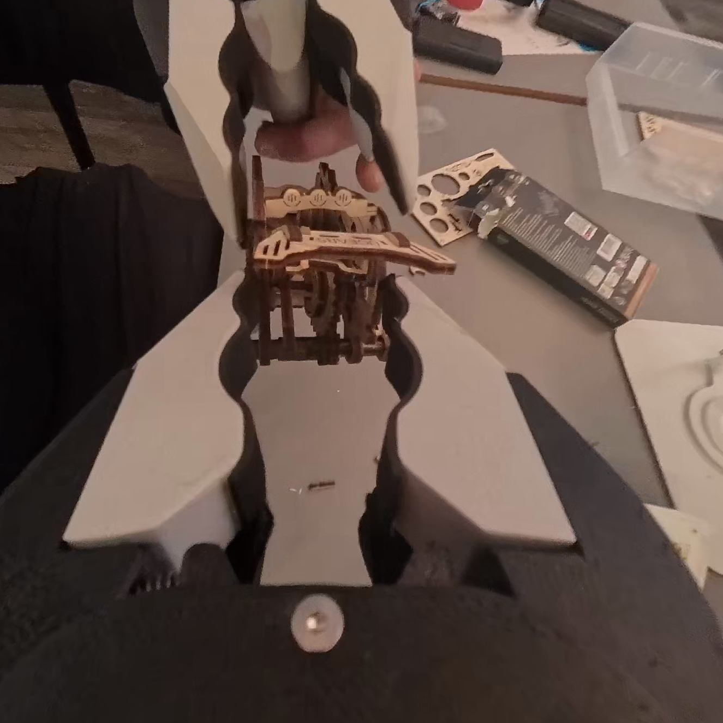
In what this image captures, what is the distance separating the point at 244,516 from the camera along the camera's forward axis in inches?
2.98

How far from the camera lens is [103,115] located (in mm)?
1282

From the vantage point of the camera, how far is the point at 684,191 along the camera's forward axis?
546 millimetres

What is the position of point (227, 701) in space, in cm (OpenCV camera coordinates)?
(-1.4, 3.3, 4.6)

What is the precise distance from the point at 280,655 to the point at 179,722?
0.011 meters

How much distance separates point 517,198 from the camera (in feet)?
1.561

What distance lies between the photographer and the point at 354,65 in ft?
0.470

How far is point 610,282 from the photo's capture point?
18.11 inches

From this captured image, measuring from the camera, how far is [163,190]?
0.426 meters

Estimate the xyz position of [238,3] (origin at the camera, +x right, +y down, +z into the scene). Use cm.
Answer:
(-5.0, -14.4, 15.7)

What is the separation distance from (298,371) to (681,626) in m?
0.325

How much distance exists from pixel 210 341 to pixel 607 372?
0.436m

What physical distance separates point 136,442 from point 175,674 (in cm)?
3.8

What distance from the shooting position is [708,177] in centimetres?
52.2

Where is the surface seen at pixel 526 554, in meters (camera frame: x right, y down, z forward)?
(0.022, 0.026, 0.066)

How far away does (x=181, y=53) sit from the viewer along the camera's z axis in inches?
5.52
